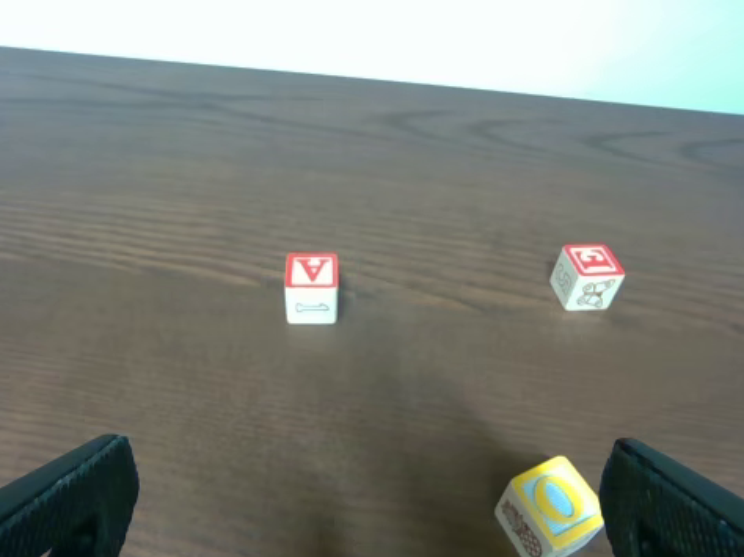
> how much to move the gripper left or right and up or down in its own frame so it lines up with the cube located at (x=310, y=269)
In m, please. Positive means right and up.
[-0.032, -0.051]
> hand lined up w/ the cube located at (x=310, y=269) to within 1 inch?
No.
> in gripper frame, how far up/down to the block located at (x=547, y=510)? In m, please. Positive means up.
-0.098
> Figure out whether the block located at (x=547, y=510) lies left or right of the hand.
right
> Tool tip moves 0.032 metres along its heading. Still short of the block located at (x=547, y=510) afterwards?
Yes.
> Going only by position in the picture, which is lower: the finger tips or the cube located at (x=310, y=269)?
The finger tips.
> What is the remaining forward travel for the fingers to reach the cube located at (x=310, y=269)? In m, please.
0.200
